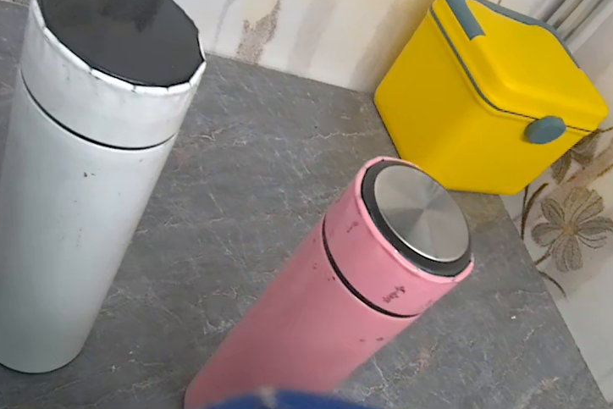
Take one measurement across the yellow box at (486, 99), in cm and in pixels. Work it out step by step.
Actual size ≈ 23.2 cm
Edges: (406, 45), (563, 152)
Size in pixels = √((563 - 406)² + (152 - 45)²) = 190 px
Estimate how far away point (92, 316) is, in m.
0.323
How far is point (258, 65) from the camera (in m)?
0.675
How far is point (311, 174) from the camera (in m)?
0.588
